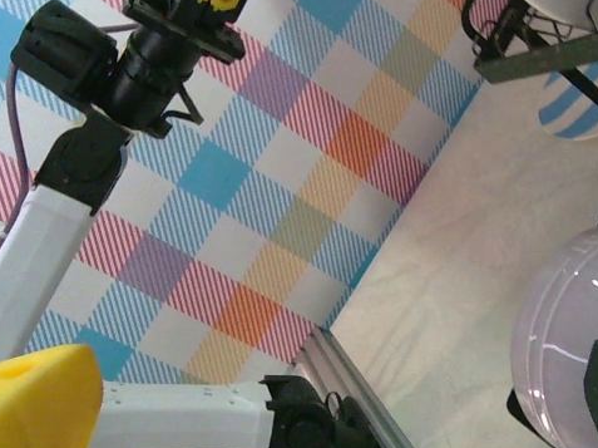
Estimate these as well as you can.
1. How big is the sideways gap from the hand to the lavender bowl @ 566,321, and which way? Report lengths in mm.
It's 125 mm to the right.
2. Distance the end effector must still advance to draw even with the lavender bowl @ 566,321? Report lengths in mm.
I'd say 142 mm.
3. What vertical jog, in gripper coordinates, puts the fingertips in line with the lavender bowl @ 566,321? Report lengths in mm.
Go 116 mm down.
